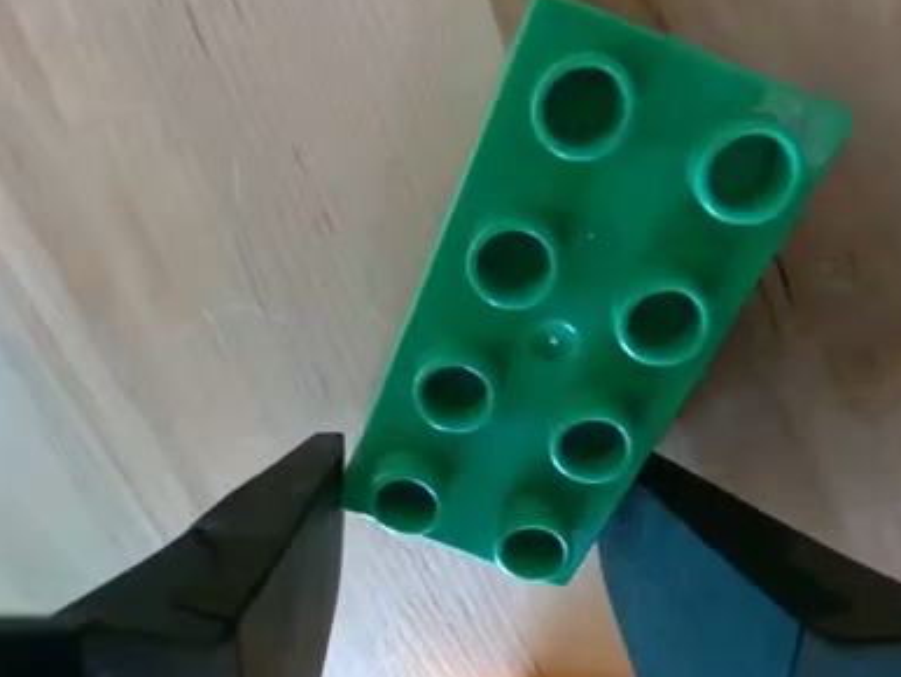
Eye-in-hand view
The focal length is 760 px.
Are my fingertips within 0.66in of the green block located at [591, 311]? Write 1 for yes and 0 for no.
0
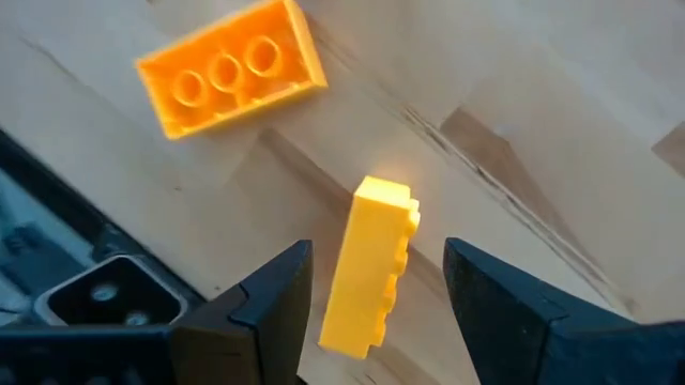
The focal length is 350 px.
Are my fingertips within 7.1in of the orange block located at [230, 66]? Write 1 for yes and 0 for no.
1
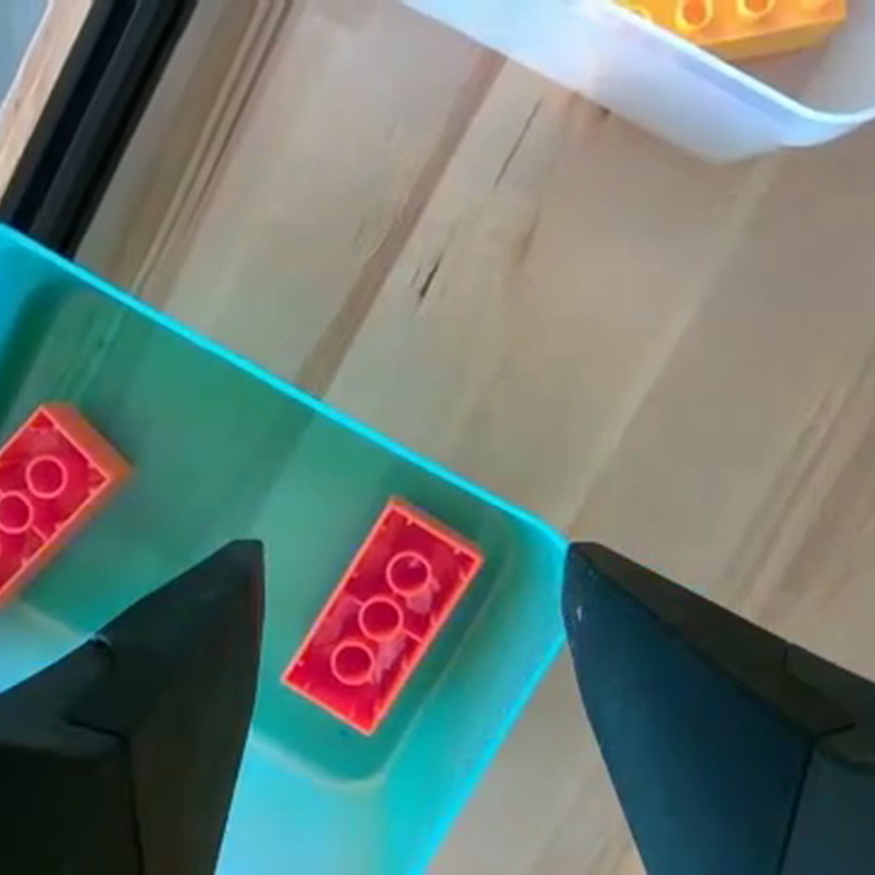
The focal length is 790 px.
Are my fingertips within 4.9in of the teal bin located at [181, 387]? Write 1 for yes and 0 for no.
0
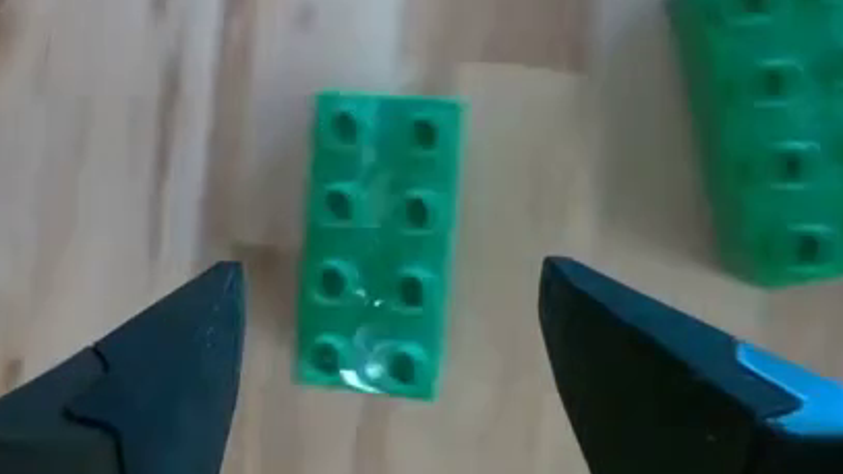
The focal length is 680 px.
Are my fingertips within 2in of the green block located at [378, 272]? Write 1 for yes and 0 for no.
1
